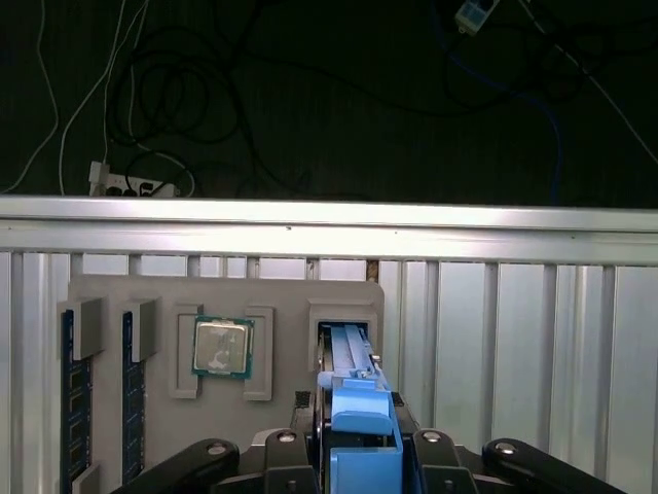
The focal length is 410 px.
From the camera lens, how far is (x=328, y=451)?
0.371ft

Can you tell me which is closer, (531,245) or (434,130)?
(531,245)

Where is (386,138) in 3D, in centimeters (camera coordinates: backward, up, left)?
(-108.4, 30.4, -15.2)

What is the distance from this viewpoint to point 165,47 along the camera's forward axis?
1080 mm

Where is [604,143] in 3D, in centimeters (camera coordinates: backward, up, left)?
(-108.6, 29.4, -74.3)

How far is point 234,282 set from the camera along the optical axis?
0.864 ft

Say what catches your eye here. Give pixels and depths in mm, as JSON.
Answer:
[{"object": "processor chip", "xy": [221, 348], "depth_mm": 252}, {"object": "tray", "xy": [277, 298], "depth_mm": 263}, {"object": "disk", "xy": [350, 360], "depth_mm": 168}, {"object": "ribbed metal table", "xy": [514, 340], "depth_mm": 272}]

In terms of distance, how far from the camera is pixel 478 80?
1.077m

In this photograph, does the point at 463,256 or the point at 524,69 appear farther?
the point at 524,69

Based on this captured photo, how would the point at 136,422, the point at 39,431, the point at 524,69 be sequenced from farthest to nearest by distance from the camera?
the point at 524,69 → the point at 39,431 → the point at 136,422

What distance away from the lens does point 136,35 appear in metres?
1.081

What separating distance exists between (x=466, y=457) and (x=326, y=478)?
1.49 inches

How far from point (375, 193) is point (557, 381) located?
0.851 meters

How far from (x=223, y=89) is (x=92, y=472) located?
1.015 m

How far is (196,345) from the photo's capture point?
0.252 m

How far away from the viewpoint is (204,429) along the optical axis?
0.265 meters

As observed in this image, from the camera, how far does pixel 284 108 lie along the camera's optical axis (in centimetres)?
108.0

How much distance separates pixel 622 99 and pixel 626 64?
3.59 inches
